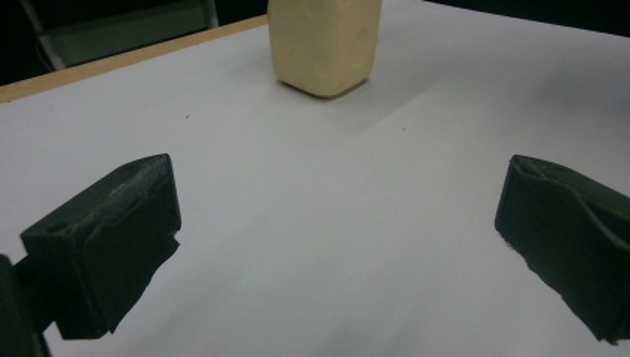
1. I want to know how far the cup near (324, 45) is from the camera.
10.4 in
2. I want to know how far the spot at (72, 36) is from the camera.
52.1 in
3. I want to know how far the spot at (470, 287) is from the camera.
6.4 in
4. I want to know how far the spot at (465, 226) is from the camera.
7.6 in
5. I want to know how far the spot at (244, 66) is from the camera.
14.3 in
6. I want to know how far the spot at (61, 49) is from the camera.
51.9 in
